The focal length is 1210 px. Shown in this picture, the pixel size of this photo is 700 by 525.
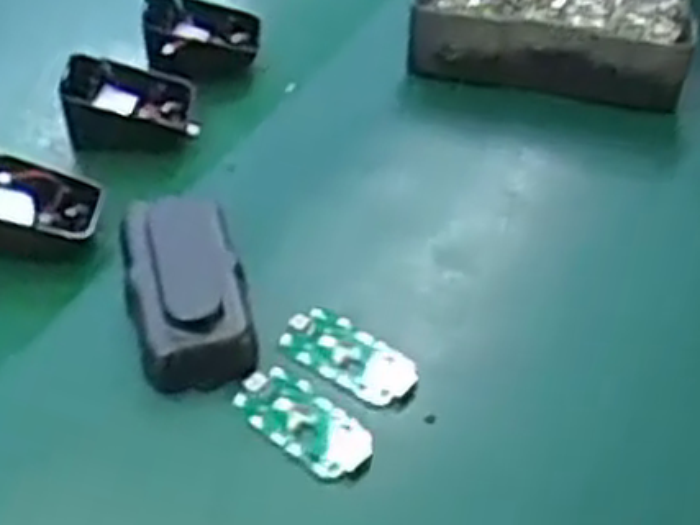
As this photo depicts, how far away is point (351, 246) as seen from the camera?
0.603 meters

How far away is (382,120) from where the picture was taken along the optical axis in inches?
26.56

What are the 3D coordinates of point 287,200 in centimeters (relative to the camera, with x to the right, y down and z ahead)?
(-3.2, -3.1, 61.2)

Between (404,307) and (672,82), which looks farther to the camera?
(672,82)

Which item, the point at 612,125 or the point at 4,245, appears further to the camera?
the point at 612,125

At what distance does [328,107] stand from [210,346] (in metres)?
0.208

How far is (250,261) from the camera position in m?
0.569

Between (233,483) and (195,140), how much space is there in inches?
8.94

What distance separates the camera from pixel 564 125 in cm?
69.4

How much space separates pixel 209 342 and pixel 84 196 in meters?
0.123

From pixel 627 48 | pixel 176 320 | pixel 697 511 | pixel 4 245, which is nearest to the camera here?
pixel 176 320

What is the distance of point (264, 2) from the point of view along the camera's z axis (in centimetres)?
100.9

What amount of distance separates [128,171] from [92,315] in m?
0.112

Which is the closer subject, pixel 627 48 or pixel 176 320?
pixel 176 320

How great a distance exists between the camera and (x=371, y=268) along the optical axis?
1.976ft

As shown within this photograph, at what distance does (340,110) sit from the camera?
26.71 inches

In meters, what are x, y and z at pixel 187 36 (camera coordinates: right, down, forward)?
(-0.093, -0.129, 0.690)

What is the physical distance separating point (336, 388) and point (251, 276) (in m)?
0.076

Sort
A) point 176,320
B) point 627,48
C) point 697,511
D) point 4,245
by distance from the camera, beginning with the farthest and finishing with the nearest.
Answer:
1. point 697,511
2. point 627,48
3. point 4,245
4. point 176,320

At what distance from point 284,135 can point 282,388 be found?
18.3 cm

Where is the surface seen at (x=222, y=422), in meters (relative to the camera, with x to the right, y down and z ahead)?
(-0.054, 0.067, 0.509)

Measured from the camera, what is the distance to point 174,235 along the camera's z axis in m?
0.557

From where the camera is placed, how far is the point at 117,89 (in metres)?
0.654
